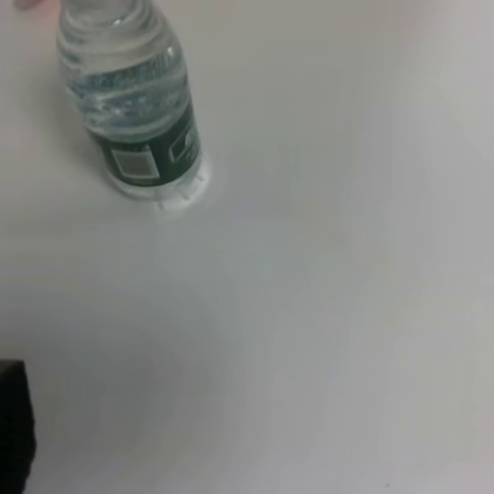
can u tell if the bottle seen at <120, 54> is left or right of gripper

left

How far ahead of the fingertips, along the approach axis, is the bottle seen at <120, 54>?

18.2cm

